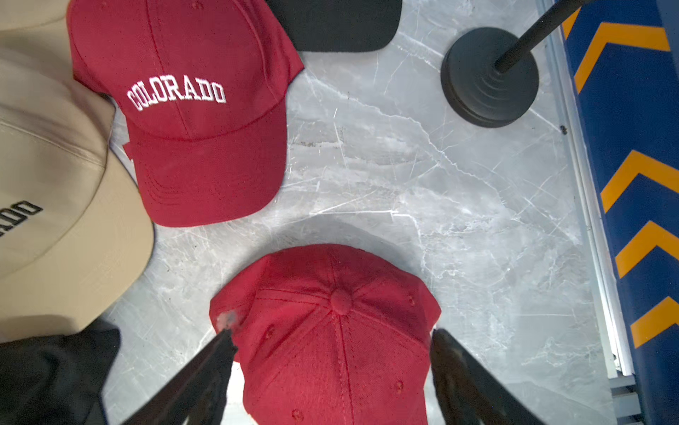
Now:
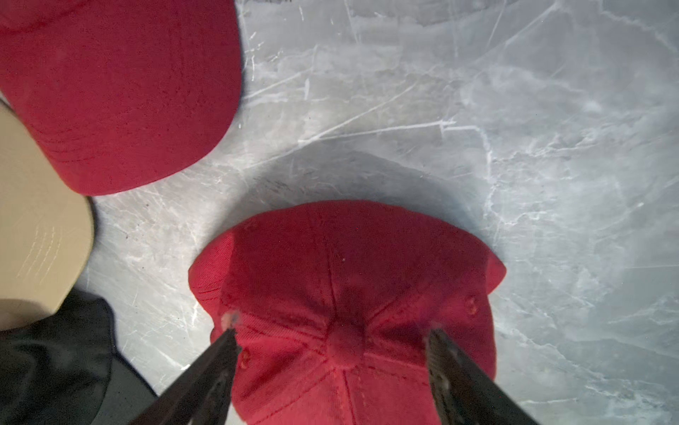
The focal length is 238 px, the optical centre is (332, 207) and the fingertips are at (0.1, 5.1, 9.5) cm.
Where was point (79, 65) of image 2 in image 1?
[206, 159]
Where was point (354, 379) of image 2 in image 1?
[345, 324]
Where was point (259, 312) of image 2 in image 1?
[288, 288]
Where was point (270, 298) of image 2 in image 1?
[295, 280]
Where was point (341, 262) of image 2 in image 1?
[338, 263]
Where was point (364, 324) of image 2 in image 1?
[351, 292]
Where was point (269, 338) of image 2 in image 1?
[293, 304]
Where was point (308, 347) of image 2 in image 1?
[319, 305]
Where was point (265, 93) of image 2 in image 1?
[294, 185]
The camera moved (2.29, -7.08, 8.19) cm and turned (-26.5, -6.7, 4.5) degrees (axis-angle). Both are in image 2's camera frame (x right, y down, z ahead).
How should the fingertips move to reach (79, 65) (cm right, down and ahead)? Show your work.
In image 1: (206, 159)
Lens distortion: small
Corrected for the turn = (206, 159) rotated by (26.5, 6.7, -4.5) degrees = (209, 42)
Disparity in x = 209 - 79 = 130 px
Pixels from centre = 209 - 332 = -123 px
Depth = (focal length · move right - pixels from centre · move ahead) / disparity = (238 · 2.29 - (-123) · 8.19) / 130 = (545.02 - (-1007.37)) / 130 = 1552.39 / 130 = 11.9 cm
Right of the camera ≈ -12.7 cm
Down from the camera ≈ -6.6 cm
Offset = (right, down, depth) - fingertips = (-12.7, -6.6, 11.9) - (0.1, 5.1, 9.5) = (-12.8, -11.7, 2.4) cm
Is that point where the fingertips would close? no
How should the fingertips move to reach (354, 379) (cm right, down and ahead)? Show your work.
In image 1: (345, 324)
Lens distortion: small
Corrected for the turn = (345, 324) rotated by (26.5, 6.7, -4.5) degrees = (375, 204)
Disparity in y = 204 - 379 = -175 px
Pixels from centre = 204 - 207 = -3 px
Depth = (focal length · move down - pixels from centre · move ahead) / disparity = (238 · (-7.08) - (-3) · 8.19) / (-175) = (-1685.04 - (-24.57)) / (-175) = -1660.47 / (-175) = 9.5 cm
Right of the camera ≈ 0.9 cm
Down from the camera ≈ 6.4 cm
Offset = (right, down, depth) - fingertips = (0.9, 6.4, 9.5) - (0.1, 5.1, 9.5) = (0.8, 1.3, 0.0) cm
Is that point where the fingertips would close? maybe
